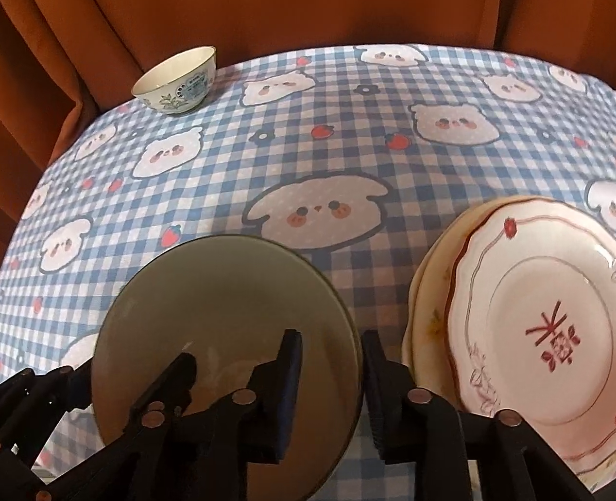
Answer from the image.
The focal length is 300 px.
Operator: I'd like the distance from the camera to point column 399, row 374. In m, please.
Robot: The camera is separated from point column 399, row 374 by 0.084 m.
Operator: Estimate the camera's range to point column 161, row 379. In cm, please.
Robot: In camera coordinates, point column 161, row 379 has a depth of 10.9 cm.
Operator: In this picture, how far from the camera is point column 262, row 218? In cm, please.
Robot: Along the camera's viewing axis, point column 262, row 218 is 24.7 cm out.
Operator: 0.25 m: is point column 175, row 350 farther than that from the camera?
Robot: No.
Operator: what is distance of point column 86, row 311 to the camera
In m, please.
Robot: The distance between the lens and point column 86, row 311 is 0.232 m.
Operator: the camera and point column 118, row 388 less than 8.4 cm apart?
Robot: No.
